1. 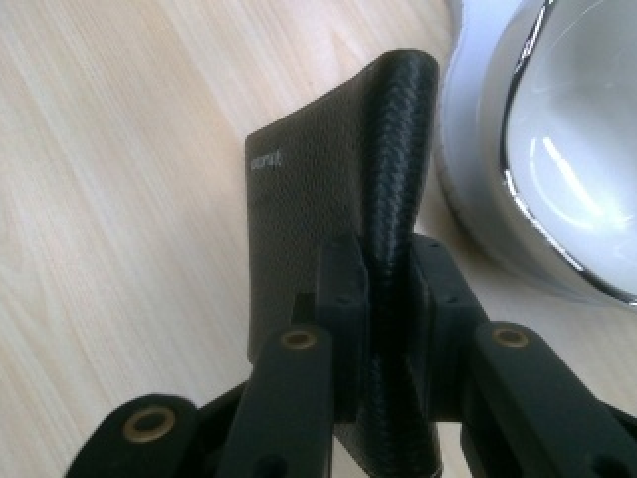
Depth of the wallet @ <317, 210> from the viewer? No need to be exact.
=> Somewhere near 13 cm.
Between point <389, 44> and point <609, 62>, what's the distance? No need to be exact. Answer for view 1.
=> Close to 10 cm.
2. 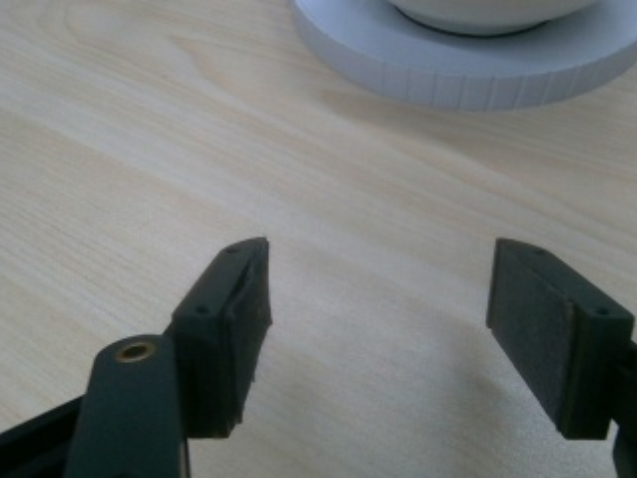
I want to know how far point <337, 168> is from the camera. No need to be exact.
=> 15 cm or so.
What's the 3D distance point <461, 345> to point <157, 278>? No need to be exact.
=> Looks like 9 cm.
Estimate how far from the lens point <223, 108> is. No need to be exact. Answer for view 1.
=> Roughly 22 cm from the viewpoint.
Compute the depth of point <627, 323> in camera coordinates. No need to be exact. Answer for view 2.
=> About 6 cm.
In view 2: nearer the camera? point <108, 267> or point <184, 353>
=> Point <184, 353> is nearer the lens.
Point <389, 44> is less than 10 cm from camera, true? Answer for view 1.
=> no
